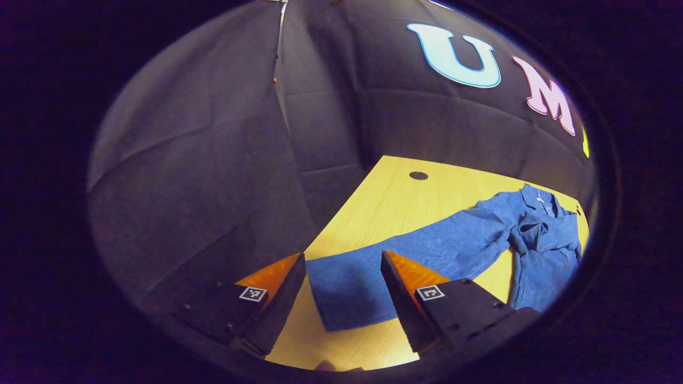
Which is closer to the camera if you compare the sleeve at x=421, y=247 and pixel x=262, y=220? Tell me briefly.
Pretty sure it's the sleeve at x=421, y=247.
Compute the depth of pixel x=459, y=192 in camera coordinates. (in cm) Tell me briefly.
I'd say 36.4 centimetres.
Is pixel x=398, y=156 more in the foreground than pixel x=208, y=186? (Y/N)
N
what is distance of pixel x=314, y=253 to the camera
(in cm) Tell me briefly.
25.9 centimetres from the camera.
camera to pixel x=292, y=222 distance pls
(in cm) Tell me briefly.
67.3 centimetres.
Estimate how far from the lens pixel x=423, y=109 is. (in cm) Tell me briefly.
Somewhere near 44.4 centimetres.
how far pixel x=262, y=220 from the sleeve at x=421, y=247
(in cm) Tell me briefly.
Somewhere around 50.2 centimetres.
